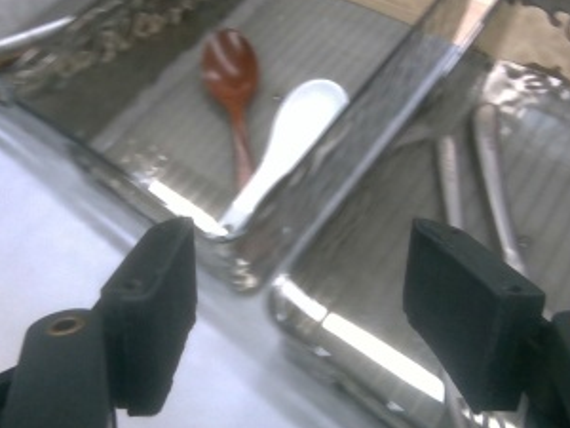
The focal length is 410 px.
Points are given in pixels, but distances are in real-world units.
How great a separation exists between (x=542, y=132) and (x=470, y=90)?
2.09 inches

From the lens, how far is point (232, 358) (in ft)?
0.703

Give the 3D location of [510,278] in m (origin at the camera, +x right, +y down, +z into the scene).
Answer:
(0.039, 0.011, 0.074)

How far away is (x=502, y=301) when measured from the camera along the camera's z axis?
0.069m

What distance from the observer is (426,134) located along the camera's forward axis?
27.4 centimetres

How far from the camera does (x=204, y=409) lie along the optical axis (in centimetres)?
20.3

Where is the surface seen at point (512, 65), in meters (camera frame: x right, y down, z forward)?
(0.159, -0.104, 0.299)

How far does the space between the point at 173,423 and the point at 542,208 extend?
0.235 m

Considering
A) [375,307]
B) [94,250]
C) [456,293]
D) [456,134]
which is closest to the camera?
[456,293]

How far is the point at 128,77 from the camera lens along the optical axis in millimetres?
275

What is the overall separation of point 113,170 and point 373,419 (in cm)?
16.8

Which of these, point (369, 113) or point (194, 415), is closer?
point (194, 415)

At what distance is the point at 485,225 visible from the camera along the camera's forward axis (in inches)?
9.55

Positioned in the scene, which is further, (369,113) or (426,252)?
(369,113)

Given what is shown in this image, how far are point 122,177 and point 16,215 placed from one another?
0.131m

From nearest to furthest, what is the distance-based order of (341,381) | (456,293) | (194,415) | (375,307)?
(456,293), (341,381), (194,415), (375,307)

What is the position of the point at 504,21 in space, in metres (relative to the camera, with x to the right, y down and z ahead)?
(0.145, -0.127, 0.281)

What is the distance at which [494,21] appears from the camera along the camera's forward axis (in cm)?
28.3

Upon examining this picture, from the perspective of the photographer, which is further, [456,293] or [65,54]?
[65,54]

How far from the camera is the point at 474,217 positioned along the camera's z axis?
245 millimetres

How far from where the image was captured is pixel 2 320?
22.8 centimetres

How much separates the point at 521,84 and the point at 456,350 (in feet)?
0.890

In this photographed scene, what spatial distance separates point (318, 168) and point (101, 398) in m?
0.161
